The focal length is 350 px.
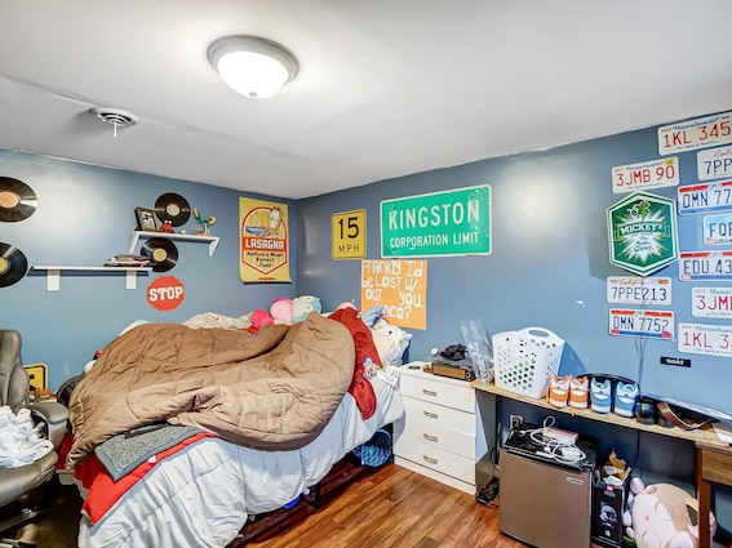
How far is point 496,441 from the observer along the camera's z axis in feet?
8.17

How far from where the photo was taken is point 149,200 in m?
3.09

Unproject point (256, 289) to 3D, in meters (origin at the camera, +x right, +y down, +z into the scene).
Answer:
(-1.14, 0.16, 3.80)

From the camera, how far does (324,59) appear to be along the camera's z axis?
1.40 metres

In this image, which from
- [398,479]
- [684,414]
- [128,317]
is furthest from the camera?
[128,317]

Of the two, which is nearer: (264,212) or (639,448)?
(639,448)

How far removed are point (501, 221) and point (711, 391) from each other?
58.6 inches

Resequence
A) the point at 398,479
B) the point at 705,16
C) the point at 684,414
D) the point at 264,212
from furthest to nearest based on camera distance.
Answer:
the point at 264,212 > the point at 398,479 > the point at 684,414 > the point at 705,16

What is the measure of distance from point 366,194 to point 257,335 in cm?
162

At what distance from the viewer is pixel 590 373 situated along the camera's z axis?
81.0 inches

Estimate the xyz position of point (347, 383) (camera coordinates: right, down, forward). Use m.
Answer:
(-0.10, 0.67, 2.17)

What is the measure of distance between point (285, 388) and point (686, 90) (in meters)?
2.45

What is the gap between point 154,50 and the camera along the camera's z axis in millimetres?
1352

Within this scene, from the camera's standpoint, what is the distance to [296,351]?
2512mm

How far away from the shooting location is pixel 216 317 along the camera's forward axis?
3.16 m

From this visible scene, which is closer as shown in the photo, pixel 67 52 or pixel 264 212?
pixel 67 52

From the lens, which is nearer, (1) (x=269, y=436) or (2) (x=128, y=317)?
(1) (x=269, y=436)

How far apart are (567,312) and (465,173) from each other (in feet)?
4.10

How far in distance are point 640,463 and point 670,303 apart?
3.03 ft

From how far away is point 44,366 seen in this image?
2.61m

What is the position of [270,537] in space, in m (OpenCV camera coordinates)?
(-0.52, 1.45, 1.97)

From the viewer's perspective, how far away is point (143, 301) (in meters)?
3.06

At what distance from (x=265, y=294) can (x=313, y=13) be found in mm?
3061
